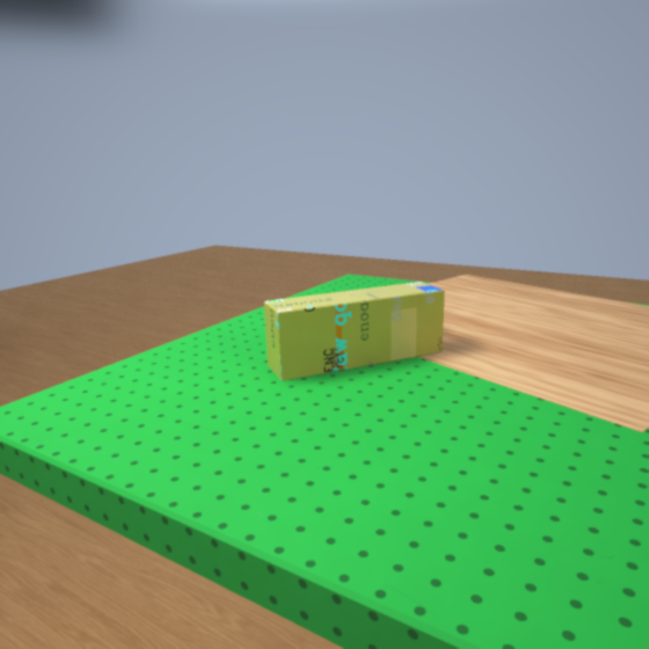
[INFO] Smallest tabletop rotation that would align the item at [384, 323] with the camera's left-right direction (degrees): 22
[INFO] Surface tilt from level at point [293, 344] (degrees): 90
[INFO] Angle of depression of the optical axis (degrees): 17
